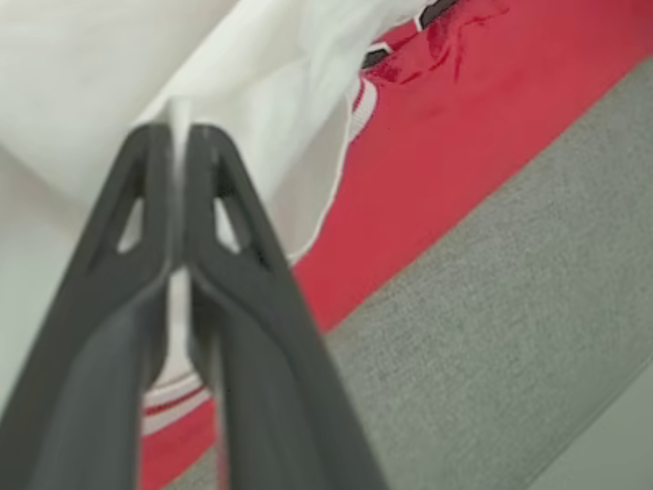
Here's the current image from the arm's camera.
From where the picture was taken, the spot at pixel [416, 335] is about 285 mm away.
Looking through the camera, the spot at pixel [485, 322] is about 315 mm away.
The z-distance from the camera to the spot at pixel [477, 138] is 304 mm.
